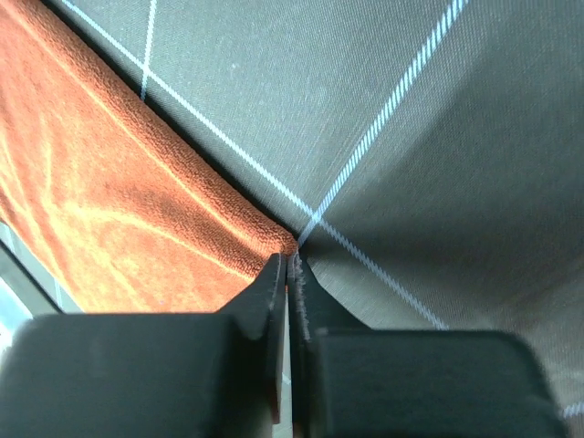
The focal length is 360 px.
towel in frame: Yes
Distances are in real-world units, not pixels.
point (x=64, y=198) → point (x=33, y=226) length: 11.3 cm
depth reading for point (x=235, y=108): 14.4 cm
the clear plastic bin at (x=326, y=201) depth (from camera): Not in this picture
